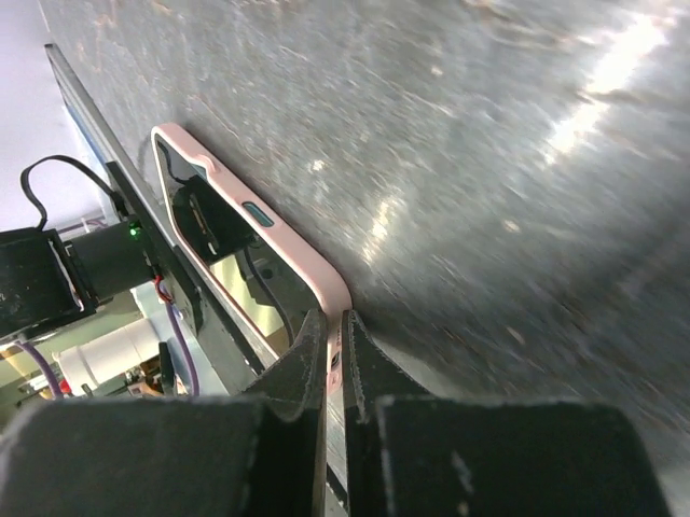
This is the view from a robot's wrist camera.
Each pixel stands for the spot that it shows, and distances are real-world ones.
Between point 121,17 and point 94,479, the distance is 269 mm.
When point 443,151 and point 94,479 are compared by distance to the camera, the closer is point 94,479.
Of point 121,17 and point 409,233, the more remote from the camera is point 121,17.
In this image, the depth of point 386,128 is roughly 101 mm.
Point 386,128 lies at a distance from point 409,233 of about 27 mm.
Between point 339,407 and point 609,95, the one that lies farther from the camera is point 339,407.
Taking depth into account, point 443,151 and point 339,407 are 81 mm apart.
